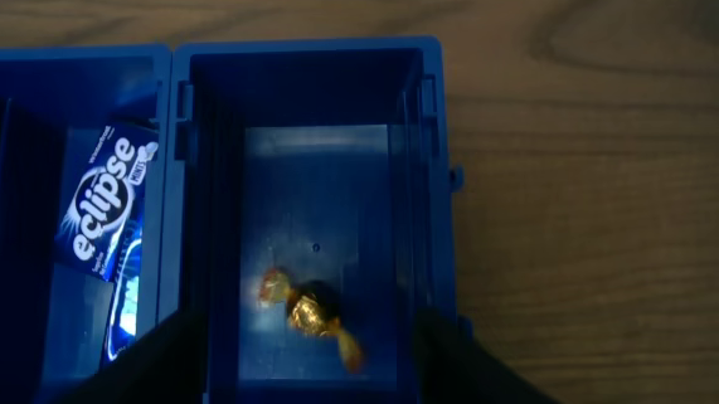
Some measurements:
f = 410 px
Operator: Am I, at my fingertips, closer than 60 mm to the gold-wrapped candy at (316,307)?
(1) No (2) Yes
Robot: (1)
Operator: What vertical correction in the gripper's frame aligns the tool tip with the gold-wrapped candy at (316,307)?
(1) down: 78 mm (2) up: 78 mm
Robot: (1)
